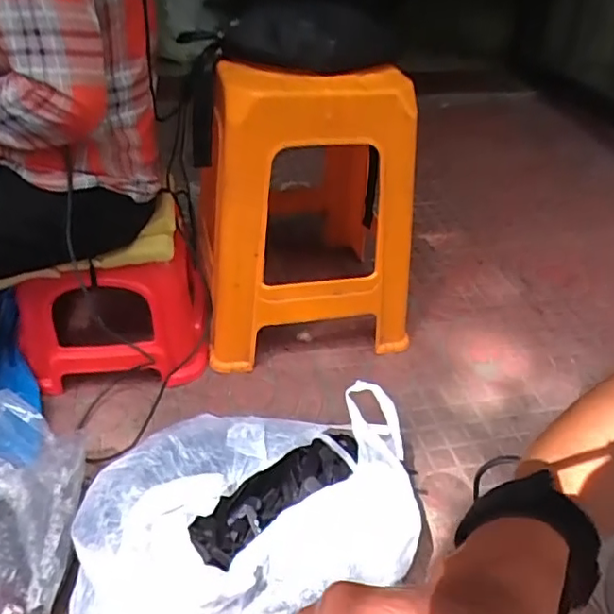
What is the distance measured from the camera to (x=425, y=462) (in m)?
0.927

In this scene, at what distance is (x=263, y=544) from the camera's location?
1.955ft

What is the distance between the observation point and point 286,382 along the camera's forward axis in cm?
102.1

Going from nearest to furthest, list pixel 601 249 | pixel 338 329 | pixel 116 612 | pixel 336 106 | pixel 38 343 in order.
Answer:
1. pixel 116 612
2. pixel 336 106
3. pixel 38 343
4. pixel 338 329
5. pixel 601 249

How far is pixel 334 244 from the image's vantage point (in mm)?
1277

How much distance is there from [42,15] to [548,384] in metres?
1.001

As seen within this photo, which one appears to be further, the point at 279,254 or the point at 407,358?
the point at 279,254

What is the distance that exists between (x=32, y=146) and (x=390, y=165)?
1.629 ft

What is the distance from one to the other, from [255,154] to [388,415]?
1.317 ft

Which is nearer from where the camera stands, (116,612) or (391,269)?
(116,612)

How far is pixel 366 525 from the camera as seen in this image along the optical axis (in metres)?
0.655

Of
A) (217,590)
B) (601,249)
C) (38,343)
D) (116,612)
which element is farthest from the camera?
(601,249)

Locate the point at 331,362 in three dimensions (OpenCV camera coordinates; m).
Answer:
(0.044, 0.100, 1.073)

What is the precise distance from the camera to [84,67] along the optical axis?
2.034 feet

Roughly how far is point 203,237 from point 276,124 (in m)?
0.300

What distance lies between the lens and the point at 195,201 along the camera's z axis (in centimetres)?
110.9

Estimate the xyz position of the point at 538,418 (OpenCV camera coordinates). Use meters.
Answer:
(0.400, 0.193, 1.022)

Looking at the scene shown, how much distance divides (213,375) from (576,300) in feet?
2.675

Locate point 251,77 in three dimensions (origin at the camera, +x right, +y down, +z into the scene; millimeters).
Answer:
(-78, -323, 834)

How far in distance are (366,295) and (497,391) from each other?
0.966ft

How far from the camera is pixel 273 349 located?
3.573 feet

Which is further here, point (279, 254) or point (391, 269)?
point (279, 254)

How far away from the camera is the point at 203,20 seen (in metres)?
1.981
